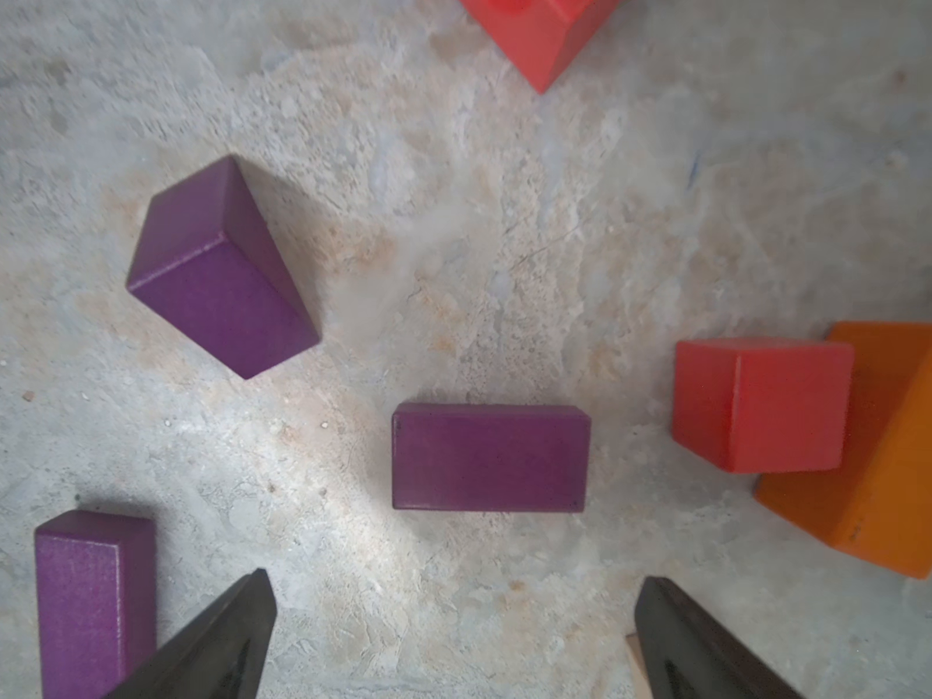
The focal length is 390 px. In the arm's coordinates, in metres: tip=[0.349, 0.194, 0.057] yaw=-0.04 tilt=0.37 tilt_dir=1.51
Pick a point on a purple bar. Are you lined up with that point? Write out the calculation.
Purple bar: at (93, 599)
Spot straight below the gripper: (456, 510)
Offset right in the image ≈ -0.116 m
Offset up in the image ≈ -0.023 m
Image right, in the arm's axes = (cos(yaw), sin(yaw)) = (cos(-0.04), sin(-0.04)) = (0.999, -0.040)
Image up, in the arm's axes = (-sin(yaw), cos(yaw)) = (0.040, 0.999)
Move = offset right * image right + offset up * image up = -0.116 * (0.999, -0.040) + (-0.023) * (0.040, 0.999) = (-0.117, -0.018) m
New position = tip + move = (0.349, 0.194) + (-0.117, -0.018) = (0.232, 0.176) m
Distance to move = sqrt((-0.117)^2 + (-0.018)^2) = 0.118 m
Lined up (within 0.02 m)? 0.118 >= 0.02, so no
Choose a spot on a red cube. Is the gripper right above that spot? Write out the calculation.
Red cube: at (756, 406)
Spot straight below the gripper: (456, 510)
Offset right in the image ≈ 0.076 m
Offset up in the image ≈ 0.041 m
Image right, in the arm's axes = (cos(yaw), sin(yaw)) = (cos(-0.04), sin(-0.04)) = (0.999, -0.040)
Image up, in the arm's axes = (-sin(yaw), cos(yaw)) = (0.040, 0.999)
Move = offset right * image right + offset up * image up = 0.076 * (0.999, -0.040) + 0.041 * (0.040, 0.999) = (0.078, 0.038) m
New position = tip + move = (0.349, 0.194) + (0.078, 0.038) = (0.427, 0.232) m
Distance to move = sqrt(0.078^2 + 0.038^2) = 0.087 m
Lined up (within 0.02 m)? 0.087 >= 0.02, so no
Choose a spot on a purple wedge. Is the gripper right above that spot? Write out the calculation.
Purple wedge: at (218, 272)
Spot straight below the gripper: (456, 510)
Offset right in the image ≈ -0.062 m
Offset up in the image ≈ 0.072 m
Image right, in the arm's axes = (cos(yaw), sin(yaw)) = (cos(-0.04), sin(-0.04)) = (0.999, -0.040)
Image up, in the arm's axes = (-sin(yaw), cos(yaw)) = (0.040, 0.999)
Move = offset right * image right + offset up * image up = -0.062 * (0.999, -0.040) + 0.072 * (0.040, 0.999) = (-0.059, 0.074) m
New position = tip + move = (0.349, 0.194) + (-0.059, 0.074) = (0.290, 0.268) m
Distance to move = sqrt((-0.059)^2 + 0.074^2) = 0.095 m
Lined up (within 0.02 m)? 0.095 >= 0.02, so no
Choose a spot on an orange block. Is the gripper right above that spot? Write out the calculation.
Orange block: at (908, 447)
Spot straight below the gripper: (456, 510)
Offset right in the image ≈ 0.117 m
Offset up in the image ≈ 0.032 m
Image right, in the arm's axes = (cos(yaw), sin(yaw)) = (cos(-0.04), sin(-0.04)) = (0.999, -0.040)
Image up, in the arm's axes = (-sin(yaw), cos(yaw)) = (0.040, 0.999)
Move = offset right * image right + offset up * image up = 0.117 * (0.999, -0.040) + 0.032 * (0.040, 0.999) = (0.118, 0.027) m
New position = tip + move = (0.349, 0.194) + (0.118, 0.027) = (0.467, 0.221) m
Distance to move = sqrt(0.118^2 + 0.027^2) = 0.121 m
Lined up (within 0.02 m)? 0.121 >= 0.02, so no
